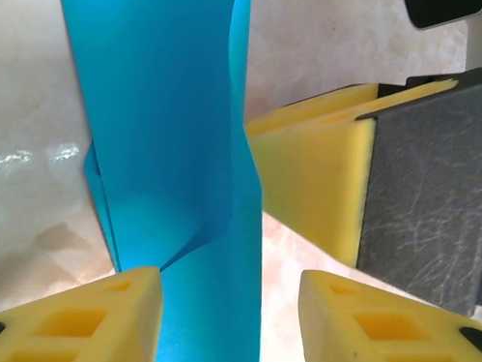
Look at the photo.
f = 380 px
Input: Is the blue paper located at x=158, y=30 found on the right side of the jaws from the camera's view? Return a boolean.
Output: false
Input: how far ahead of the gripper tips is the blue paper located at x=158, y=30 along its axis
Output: 6.0 centimetres
